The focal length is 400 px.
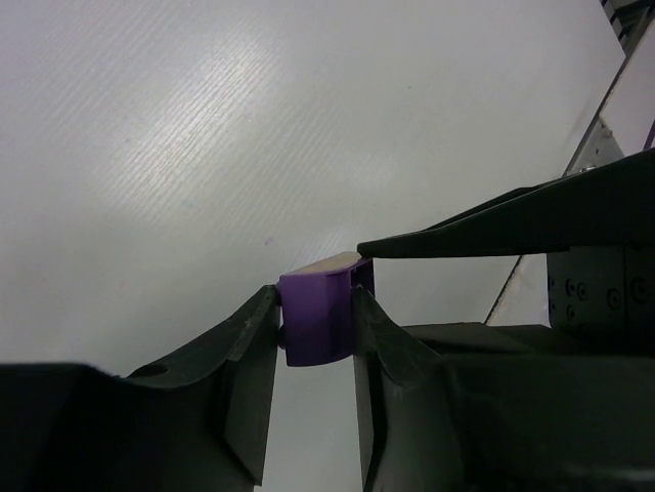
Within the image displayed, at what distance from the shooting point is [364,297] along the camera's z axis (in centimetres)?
12.8

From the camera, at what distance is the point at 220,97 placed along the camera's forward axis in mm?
293

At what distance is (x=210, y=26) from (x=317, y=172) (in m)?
0.133

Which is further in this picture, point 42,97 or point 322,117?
point 322,117

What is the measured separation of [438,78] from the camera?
1.278ft

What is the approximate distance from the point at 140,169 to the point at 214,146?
5.4 cm

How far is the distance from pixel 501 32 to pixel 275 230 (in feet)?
1.091

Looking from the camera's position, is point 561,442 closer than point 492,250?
Yes

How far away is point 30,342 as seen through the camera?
250mm

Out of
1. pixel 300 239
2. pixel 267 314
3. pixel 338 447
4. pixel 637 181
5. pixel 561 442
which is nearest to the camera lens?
pixel 561 442

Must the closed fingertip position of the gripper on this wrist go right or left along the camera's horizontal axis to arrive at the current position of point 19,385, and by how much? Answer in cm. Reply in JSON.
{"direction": "left", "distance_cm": 2.0}

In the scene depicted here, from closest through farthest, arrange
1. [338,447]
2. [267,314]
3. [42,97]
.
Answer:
[267,314] < [42,97] < [338,447]

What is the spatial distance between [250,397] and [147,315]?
0.225 m

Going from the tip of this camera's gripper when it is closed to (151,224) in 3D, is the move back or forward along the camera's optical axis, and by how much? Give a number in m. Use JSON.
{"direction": "forward", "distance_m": 0.129}

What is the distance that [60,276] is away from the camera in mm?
255

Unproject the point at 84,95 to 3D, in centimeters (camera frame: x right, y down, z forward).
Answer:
(-15.7, -9.9, 25.2)

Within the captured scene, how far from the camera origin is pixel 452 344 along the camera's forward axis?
5.56 inches

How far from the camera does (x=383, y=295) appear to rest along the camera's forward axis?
379 mm

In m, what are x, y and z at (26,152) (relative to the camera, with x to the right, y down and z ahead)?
(-0.185, -0.060, 0.241)

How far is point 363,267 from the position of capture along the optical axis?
0.527ft

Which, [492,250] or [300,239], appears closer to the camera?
[492,250]

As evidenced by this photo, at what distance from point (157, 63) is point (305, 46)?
4.59 inches

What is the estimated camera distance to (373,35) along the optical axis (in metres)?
0.350

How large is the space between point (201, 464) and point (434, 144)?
1.245ft

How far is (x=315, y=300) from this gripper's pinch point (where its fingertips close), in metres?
0.017

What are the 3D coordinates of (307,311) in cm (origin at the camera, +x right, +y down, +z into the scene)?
(-0.8, 2.0, 13.2)

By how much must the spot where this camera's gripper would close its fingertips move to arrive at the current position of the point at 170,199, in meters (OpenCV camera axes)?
(-0.107, -0.053, 0.133)
